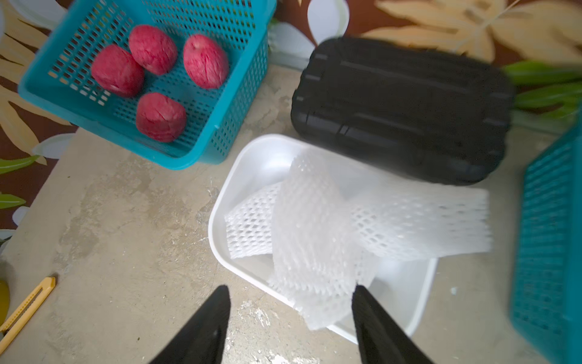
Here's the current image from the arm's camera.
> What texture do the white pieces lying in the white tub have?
They have a fine, net-like mesh texture.
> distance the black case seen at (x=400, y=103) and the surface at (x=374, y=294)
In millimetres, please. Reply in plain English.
Roughly 219 mm.
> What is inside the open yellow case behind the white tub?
The case behind the white tub is black rather than yellow, and it appears closed, so no contents can be seen.
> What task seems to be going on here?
The gripper seems to be handling the white mesh sleeves in the tub, perhaps to sort them or use them to wrap the red round items.
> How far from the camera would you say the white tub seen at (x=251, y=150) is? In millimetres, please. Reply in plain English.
Depth: 270 mm.
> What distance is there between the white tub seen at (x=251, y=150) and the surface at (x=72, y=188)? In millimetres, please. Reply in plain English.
The distance is about 377 mm.
